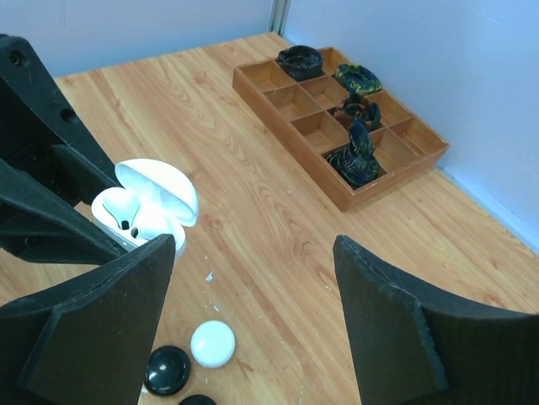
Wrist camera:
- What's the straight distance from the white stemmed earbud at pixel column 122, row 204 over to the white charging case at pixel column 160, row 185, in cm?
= 2.0
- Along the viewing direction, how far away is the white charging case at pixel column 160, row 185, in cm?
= 15.3
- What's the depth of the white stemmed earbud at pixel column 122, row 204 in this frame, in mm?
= 153
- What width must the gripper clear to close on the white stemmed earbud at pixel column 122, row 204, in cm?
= 1.7
